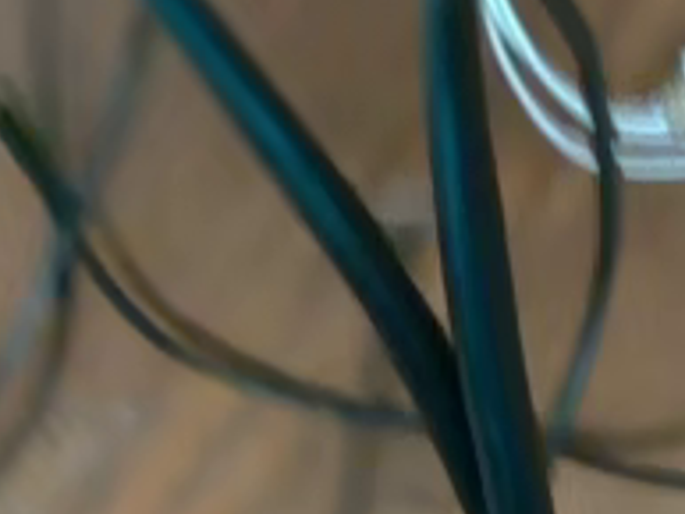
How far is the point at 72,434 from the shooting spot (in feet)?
1.13

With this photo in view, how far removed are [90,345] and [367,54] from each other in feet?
0.38

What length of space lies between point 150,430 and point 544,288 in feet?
0.39

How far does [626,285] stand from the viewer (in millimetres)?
310

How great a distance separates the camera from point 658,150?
1.038ft

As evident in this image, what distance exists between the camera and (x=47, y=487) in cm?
34.2

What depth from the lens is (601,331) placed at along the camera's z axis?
1.013 feet

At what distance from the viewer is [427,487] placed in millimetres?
312

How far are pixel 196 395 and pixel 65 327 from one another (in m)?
0.05

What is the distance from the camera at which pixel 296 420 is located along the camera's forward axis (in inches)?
12.88

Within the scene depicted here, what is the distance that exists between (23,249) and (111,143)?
41 millimetres

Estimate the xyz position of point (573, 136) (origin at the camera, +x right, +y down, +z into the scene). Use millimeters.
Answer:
(66, -34, 324)

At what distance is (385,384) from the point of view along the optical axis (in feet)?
1.06

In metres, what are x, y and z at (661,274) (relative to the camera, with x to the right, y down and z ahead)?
(0.088, 0.005, 0.308)

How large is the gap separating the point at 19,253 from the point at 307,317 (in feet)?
0.30

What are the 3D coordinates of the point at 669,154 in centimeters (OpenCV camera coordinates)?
(9.1, -2.9, 31.5)

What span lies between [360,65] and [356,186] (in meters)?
0.04

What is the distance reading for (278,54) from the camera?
14.00 inches
